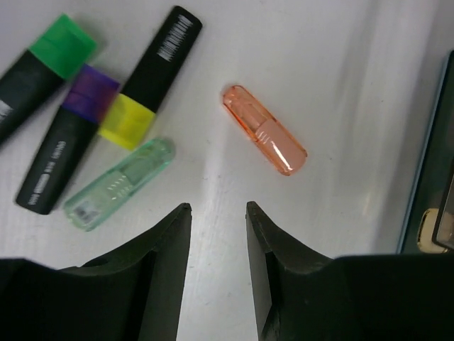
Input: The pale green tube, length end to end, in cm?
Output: around 8.8 centimetres
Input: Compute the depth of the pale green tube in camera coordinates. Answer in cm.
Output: around 19.4 centimetres
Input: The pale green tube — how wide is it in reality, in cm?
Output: around 2.3 centimetres
